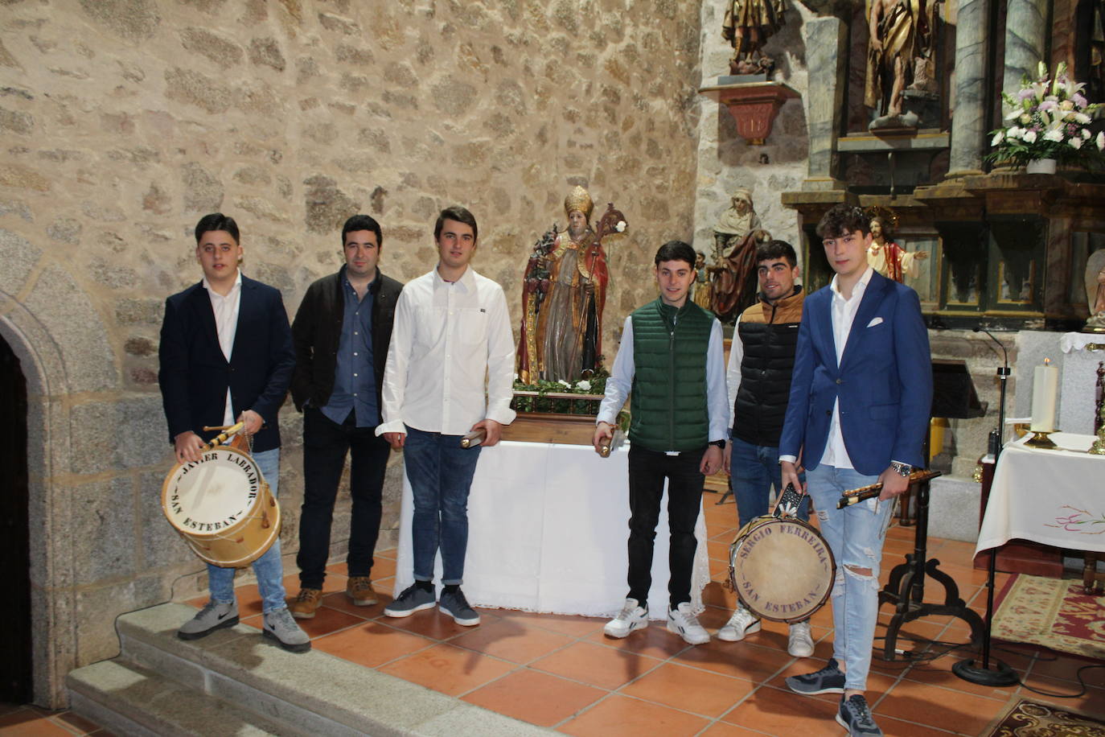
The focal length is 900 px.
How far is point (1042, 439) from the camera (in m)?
3.41
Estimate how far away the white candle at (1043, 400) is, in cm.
342.8
